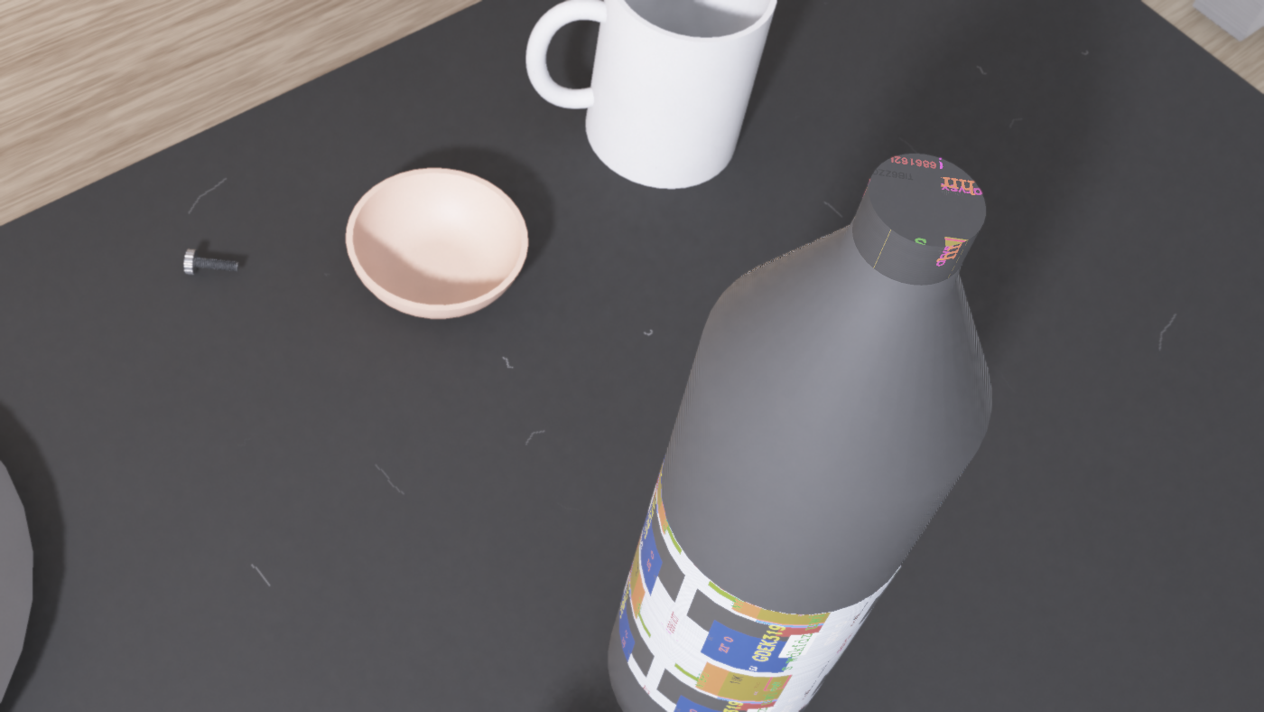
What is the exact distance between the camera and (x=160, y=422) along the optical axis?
638mm

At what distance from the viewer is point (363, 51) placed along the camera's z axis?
0.777 m

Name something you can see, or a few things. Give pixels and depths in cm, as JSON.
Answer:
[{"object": "bottle", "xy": [808, 454], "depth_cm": 38.7}, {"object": "mug", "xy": [661, 82], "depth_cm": 69.1}]

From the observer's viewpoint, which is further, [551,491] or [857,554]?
[551,491]

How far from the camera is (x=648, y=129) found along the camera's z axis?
0.720 m

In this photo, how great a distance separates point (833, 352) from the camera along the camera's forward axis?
374 mm

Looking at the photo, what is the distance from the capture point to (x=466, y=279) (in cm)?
69.9

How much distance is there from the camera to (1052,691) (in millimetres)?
622

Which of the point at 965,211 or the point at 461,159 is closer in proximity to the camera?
the point at 965,211

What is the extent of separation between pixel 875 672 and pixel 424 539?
206 millimetres

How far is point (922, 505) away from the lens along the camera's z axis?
1.331 feet

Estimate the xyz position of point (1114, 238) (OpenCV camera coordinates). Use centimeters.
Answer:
(26.6, -6.5, 77.7)

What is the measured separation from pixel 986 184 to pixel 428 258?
1.030ft

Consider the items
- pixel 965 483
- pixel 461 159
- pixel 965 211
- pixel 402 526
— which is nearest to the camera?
pixel 965 211

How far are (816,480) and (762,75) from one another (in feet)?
1.526

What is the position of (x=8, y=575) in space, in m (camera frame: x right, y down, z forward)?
(-0.253, 0.089, 0.572)

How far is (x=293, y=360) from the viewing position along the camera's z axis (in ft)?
2.182

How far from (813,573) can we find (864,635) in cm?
20.9
